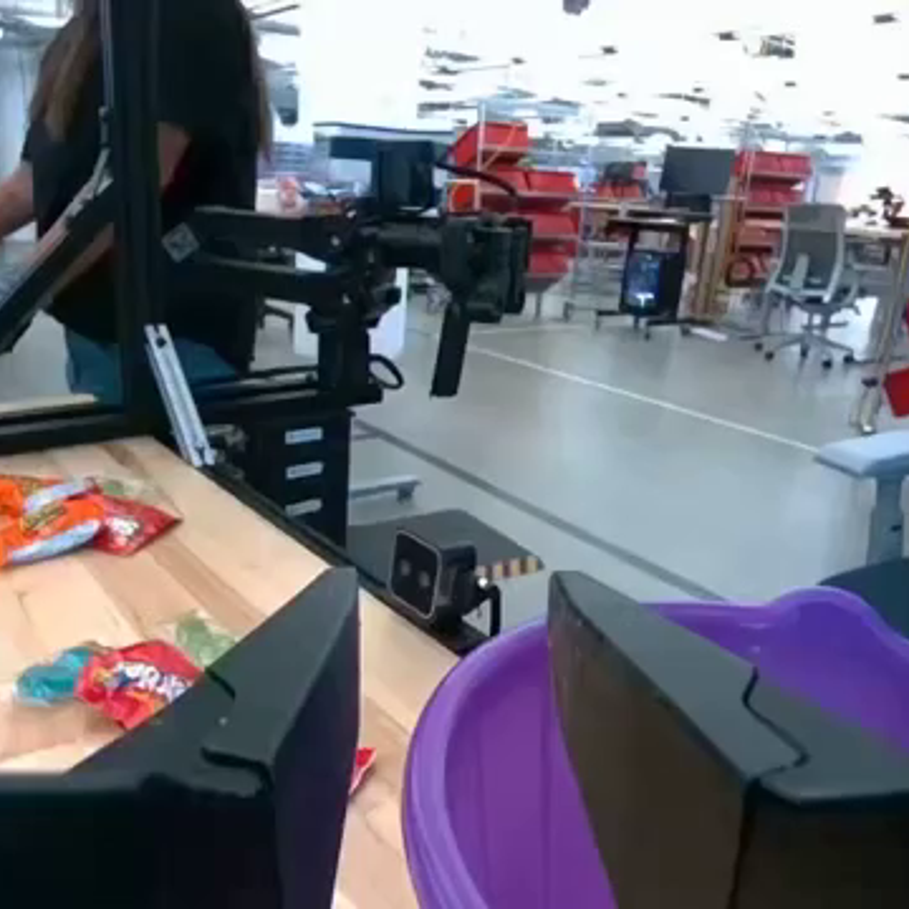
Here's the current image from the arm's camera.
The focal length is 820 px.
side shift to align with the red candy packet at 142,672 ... 12.7 cm to the left
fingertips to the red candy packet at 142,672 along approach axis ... 23.9 cm
